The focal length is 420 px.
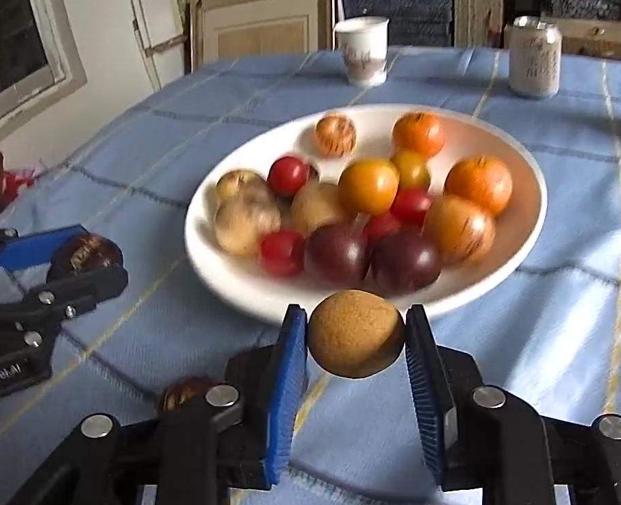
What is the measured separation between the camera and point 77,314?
0.563 feet

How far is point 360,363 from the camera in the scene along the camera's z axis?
4.51 inches

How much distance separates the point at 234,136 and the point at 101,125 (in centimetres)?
118.0

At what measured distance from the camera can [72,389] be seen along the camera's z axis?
24.1cm

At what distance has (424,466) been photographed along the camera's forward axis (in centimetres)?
17.2

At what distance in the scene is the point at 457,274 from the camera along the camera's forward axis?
23.6 centimetres

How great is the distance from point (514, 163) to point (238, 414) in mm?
278

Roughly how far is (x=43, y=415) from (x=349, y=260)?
0.23 metres

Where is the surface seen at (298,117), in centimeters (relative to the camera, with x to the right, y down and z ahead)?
(-1.6, -16.1, 48.9)

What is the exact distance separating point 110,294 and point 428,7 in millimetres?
1360

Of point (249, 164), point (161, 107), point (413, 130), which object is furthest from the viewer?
point (161, 107)

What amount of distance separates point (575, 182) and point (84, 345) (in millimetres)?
404

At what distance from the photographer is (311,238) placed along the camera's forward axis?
0.799 ft

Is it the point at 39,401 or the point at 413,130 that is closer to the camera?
the point at 39,401

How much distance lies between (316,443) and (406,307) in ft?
0.29

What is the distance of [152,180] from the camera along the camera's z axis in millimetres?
435

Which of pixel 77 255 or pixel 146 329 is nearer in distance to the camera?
pixel 77 255

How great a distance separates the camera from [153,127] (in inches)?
21.78

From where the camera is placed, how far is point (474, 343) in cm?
21.7

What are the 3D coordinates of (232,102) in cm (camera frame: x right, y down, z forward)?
(-11.5, -21.1, 57.1)

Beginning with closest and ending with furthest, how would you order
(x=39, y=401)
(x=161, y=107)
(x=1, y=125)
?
(x=39, y=401) < (x=161, y=107) < (x=1, y=125)

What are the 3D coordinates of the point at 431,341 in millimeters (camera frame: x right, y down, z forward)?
(30, 23, 101)
